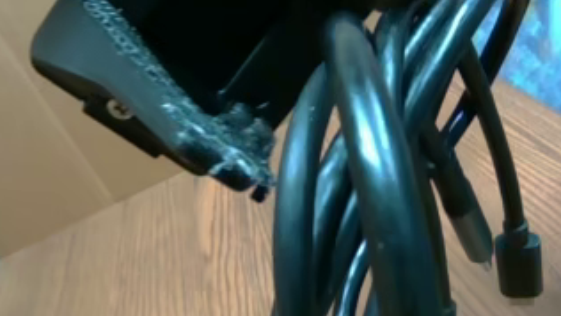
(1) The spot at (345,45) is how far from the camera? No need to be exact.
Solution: Roughly 7 cm.
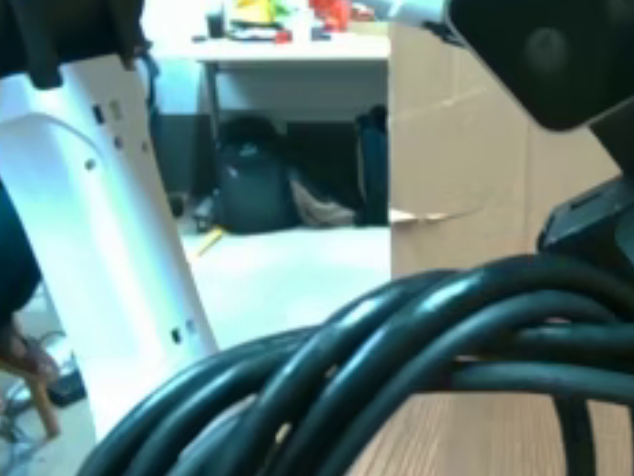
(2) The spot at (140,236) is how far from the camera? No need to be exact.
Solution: Roughly 41 cm.
